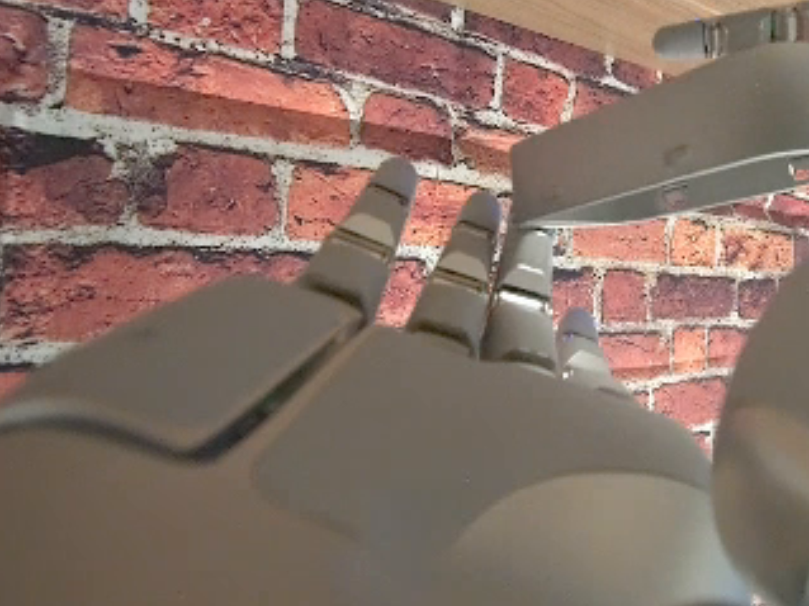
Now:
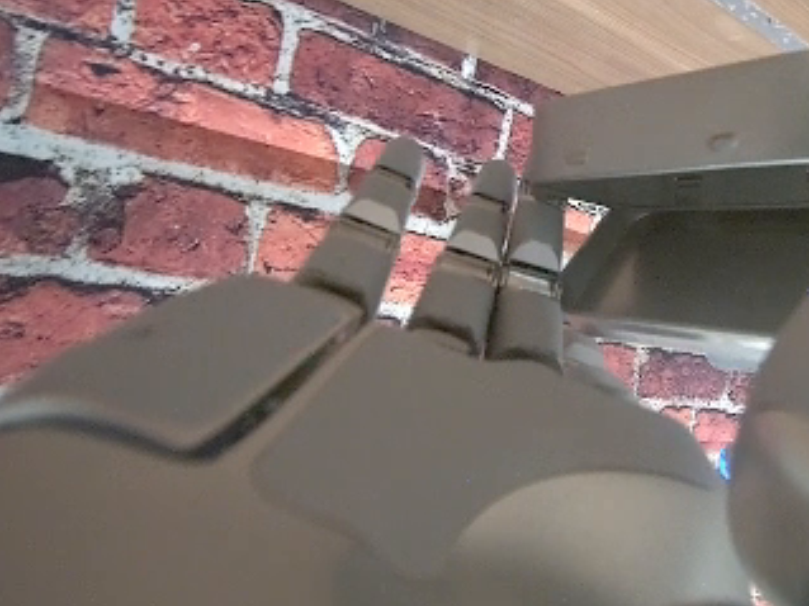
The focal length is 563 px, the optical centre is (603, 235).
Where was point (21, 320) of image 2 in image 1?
[90, 284]
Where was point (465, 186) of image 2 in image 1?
[467, 136]
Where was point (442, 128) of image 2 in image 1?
[440, 78]
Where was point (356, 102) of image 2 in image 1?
[357, 60]
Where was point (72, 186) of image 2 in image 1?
[115, 160]
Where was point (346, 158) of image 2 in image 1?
[355, 114]
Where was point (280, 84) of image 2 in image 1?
[287, 50]
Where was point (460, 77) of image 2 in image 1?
[450, 28]
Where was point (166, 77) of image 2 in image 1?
[184, 52]
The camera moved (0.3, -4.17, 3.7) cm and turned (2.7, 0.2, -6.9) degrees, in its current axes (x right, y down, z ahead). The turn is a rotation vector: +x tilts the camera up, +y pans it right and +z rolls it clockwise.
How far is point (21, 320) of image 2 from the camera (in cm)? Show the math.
Same point in image 1: (90, 284)
Lens distortion: small
Without the rotation = (90, 284) rotated by (-2.7, -0.2, 6.9) degrees = (81, 248)
Disparity in y = 248 − 320 = -72 px
Pixels from centre = 248 − 235 = 13 px
Depth = (focal length × move down − pixels from centre × move ahead) ÷ disparity = (563 × (-4.17) − 13 × 3.7) ÷ (-72) = (-2347.71 − 48.1) ÷ (-72) = -2395.81 ÷ (-72) = 33.3 cm
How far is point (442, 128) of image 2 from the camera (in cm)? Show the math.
Same point in image 1: (440, 78)
Lens distortion: small, but non-square pixels can throw off triangulation
Depth by eye ≈ 51.2 cm
